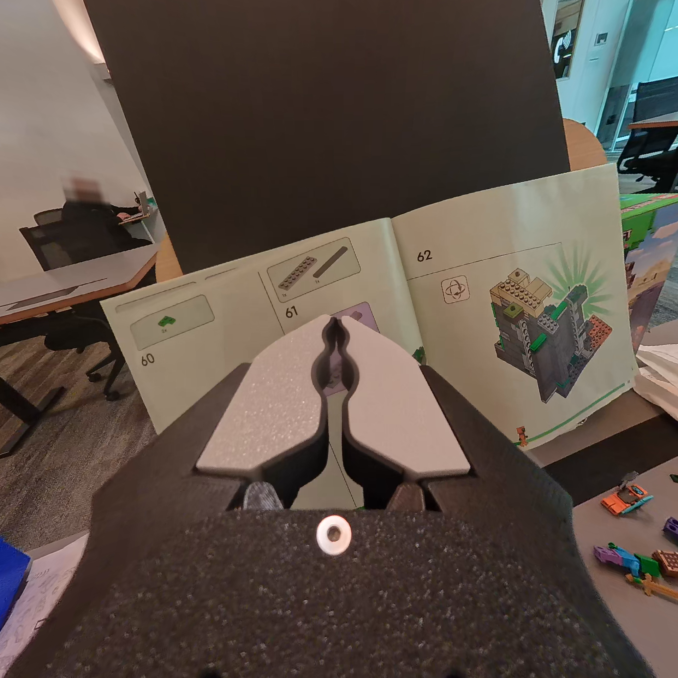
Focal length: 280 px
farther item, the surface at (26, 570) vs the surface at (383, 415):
surface at (26, 570)
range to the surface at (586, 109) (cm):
436
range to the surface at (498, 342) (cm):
19
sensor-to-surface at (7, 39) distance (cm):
264
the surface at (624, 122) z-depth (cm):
437
